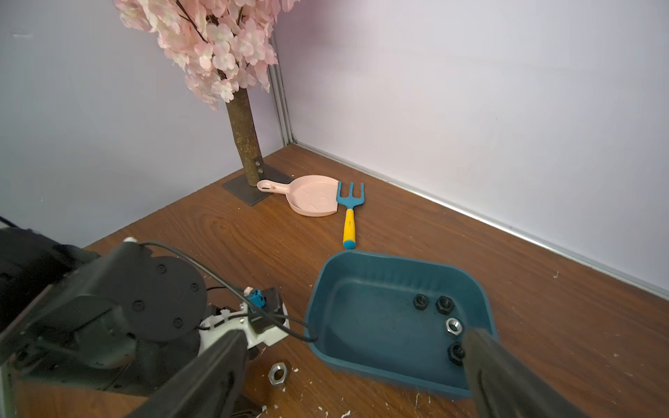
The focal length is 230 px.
The lateral and vertical move bringing the gripper in line with the shiny silver hexagonal nut at (279, 370) is 10 centimeters left and 25 centimeters down.
To be level with the shiny silver hexagonal nut at (279, 370), the gripper must still advance 14 centimeters.
